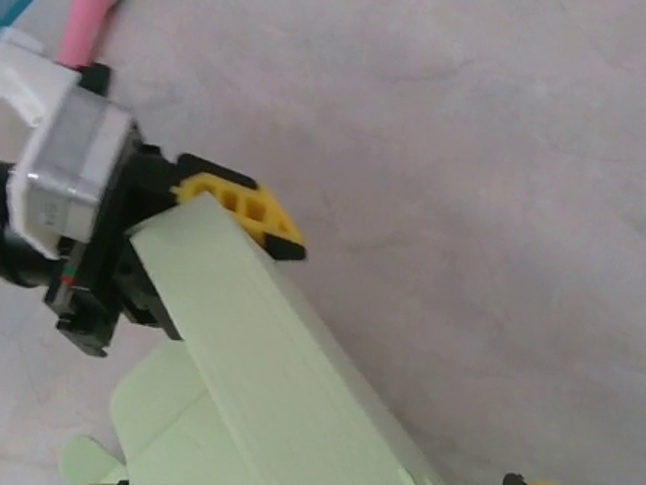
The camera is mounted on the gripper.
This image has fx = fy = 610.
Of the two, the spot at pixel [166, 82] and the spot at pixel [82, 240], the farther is the spot at pixel [166, 82].
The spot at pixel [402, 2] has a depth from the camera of 0.478m.
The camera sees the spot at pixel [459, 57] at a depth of 0.429m.
